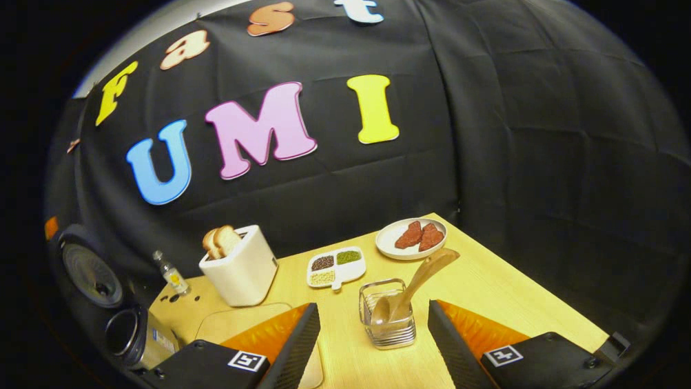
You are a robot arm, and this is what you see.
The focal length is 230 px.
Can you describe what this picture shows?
A wide-angle view from a gripper shows a light wooden table with a toaster, food and utensils on it, in front of a black cloth backdrop with colorful letters.
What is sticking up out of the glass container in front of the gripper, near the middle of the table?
A wooden spoon
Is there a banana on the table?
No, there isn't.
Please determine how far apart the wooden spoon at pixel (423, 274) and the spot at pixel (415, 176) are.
Approx. 699 mm
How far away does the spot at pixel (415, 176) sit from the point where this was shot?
Approx. 877 mm
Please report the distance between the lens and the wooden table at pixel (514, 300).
Approx. 266 mm
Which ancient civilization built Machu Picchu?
The Inca
